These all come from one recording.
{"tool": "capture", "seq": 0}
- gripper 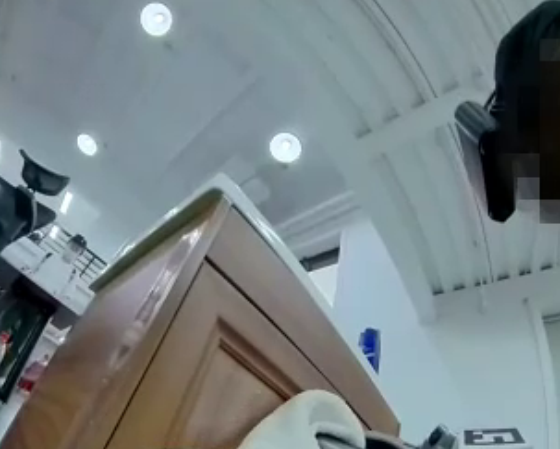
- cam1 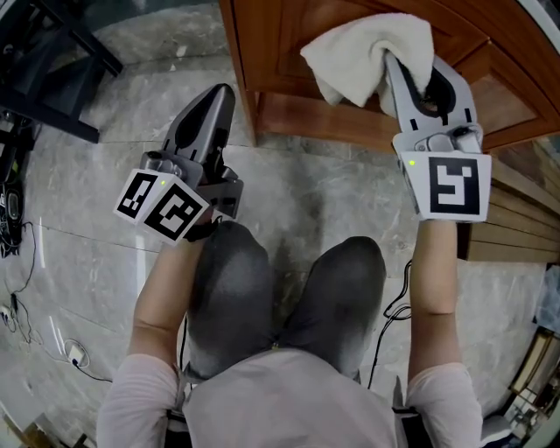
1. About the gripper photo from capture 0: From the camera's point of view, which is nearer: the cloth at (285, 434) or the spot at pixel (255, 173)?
The cloth at (285, 434)
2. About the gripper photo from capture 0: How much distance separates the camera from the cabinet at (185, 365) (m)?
Roughly 0.17 meters
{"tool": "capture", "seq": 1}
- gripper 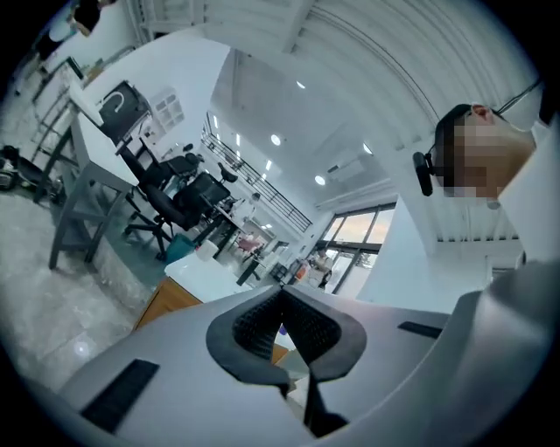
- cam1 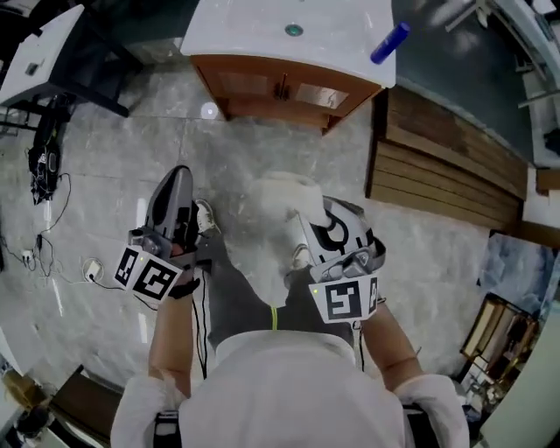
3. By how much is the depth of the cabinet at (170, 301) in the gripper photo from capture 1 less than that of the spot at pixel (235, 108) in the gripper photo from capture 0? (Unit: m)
5.24 meters
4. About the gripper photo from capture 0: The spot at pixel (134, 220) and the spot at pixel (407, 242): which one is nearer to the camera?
The spot at pixel (407, 242)
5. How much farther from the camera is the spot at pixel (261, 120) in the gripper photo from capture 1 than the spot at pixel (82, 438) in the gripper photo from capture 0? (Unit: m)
5.67 meters
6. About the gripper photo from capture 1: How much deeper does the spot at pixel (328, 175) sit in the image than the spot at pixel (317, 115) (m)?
Roughly 2.03 meters
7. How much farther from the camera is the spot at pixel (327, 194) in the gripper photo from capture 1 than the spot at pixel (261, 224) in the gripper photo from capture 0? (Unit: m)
6.99 meters
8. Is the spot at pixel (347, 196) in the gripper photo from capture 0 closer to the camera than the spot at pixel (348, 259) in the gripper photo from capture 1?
No
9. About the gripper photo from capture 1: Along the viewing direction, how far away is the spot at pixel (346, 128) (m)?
Roughly 3.97 meters
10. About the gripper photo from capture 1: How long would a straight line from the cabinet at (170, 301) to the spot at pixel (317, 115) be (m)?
Roughly 6.17 meters
